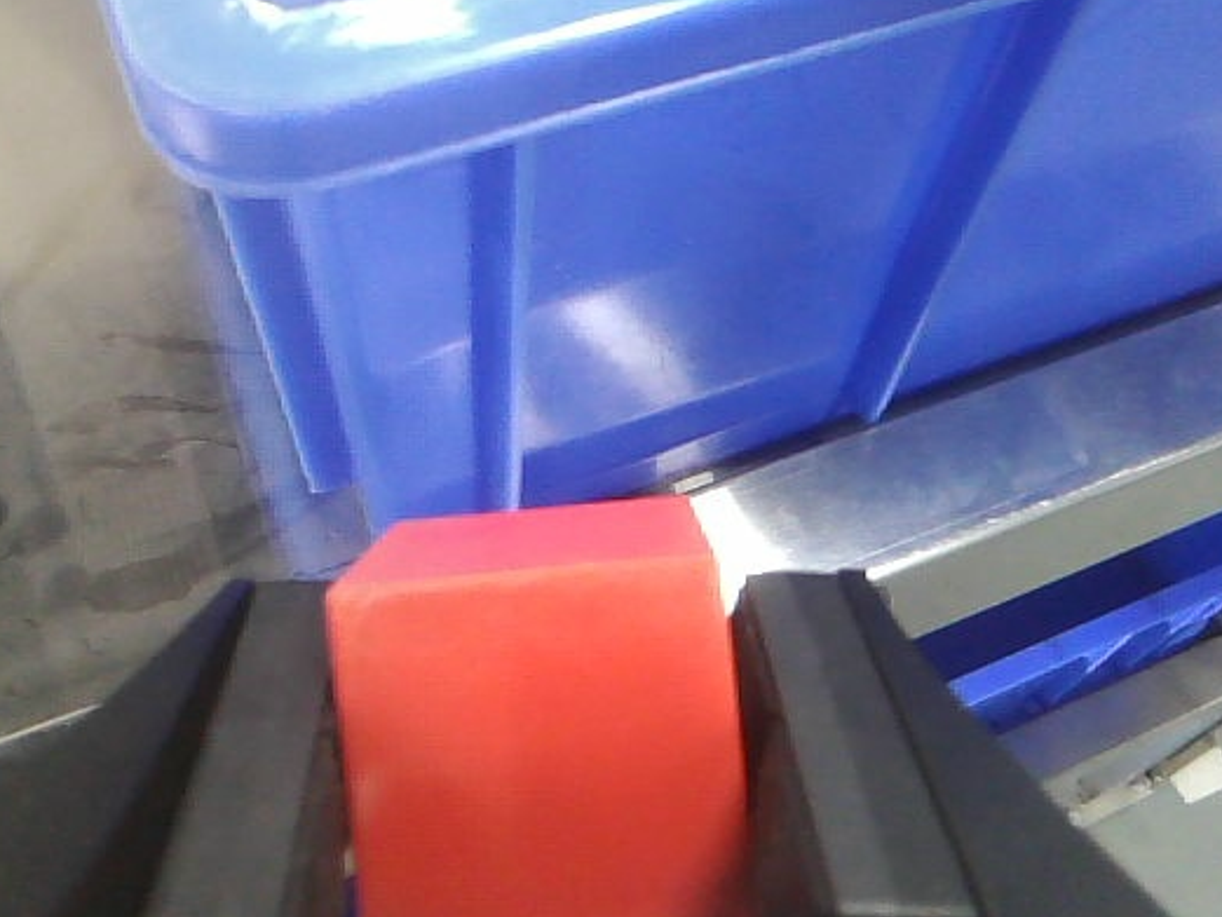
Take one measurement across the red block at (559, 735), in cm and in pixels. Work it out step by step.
Actual size ≈ 3.3 cm
Opposite edges: (347, 757), (736, 717)
Apparent size = √((736 − 347)² + (757 − 717)²) = 391 px
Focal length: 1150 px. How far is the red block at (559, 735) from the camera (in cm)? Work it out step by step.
Depth = focal length × actual size ÷ apparent size = 1150 × 3.3 ÷ 391 = 9.7 cm
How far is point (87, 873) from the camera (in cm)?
6.9
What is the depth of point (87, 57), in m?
0.398
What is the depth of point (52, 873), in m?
0.068
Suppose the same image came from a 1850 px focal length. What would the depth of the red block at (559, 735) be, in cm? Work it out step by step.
Depth = focal length × actual size ÷ apparent size = 1850 × 3.3 ÷ 391 = 15.6 cm
